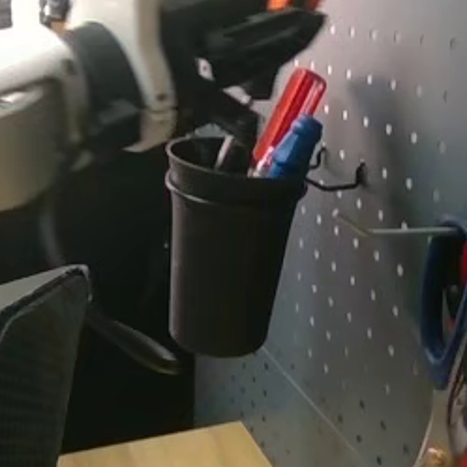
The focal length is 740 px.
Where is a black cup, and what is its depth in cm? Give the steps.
Location: (231, 220)
Endpoints: (171, 247), (286, 247)
Span in pixels = 286 − 171 = 115 px
True span ≈ 6.6 cm
Distance = focal length × true span ÷ span in pixels = 740 × 6.6 ÷ 115 = 42.5 cm
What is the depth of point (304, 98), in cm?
42.9
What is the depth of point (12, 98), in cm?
26.4
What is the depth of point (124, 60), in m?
0.29
